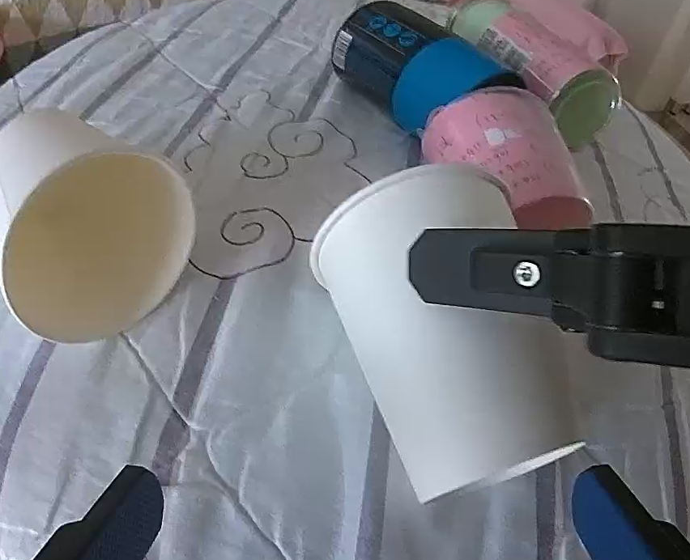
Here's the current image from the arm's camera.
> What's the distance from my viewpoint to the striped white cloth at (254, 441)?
About 5.8 inches.
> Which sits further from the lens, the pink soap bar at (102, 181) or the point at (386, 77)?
This photo doesn't show any pink soap bar.
